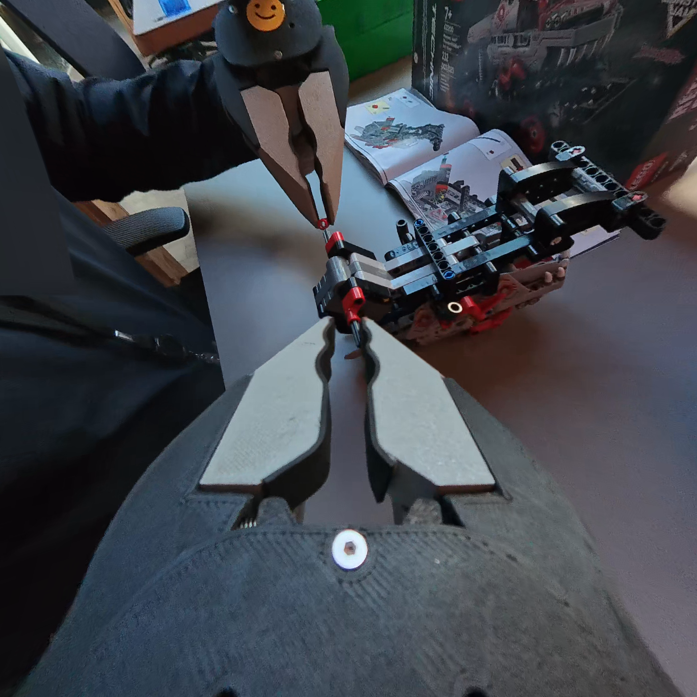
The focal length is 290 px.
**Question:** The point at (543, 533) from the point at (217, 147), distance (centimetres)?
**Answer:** 39.1 cm

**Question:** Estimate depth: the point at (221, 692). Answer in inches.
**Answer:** 1.4 in

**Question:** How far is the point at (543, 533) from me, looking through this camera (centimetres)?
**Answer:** 5.6 cm

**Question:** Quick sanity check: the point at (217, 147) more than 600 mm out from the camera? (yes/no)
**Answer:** no

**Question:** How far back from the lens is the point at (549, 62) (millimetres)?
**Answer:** 246 mm

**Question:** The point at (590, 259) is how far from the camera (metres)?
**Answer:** 0.241 m

